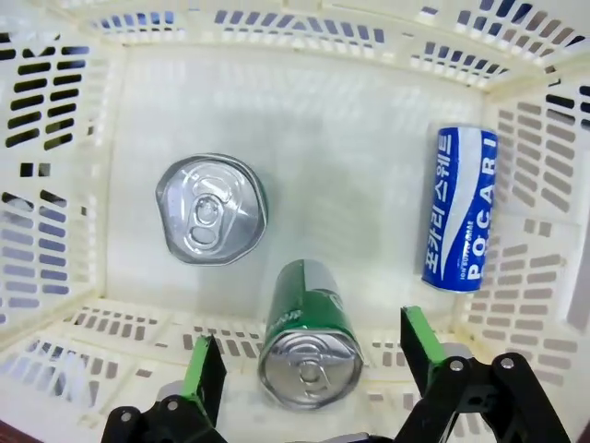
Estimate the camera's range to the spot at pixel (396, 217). 0.279 m.
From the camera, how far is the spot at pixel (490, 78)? 0.224 m.
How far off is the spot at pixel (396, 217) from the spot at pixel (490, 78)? 0.148 m.
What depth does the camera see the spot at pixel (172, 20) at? 0.195 m.
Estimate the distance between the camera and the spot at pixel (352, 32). 0.201 m.
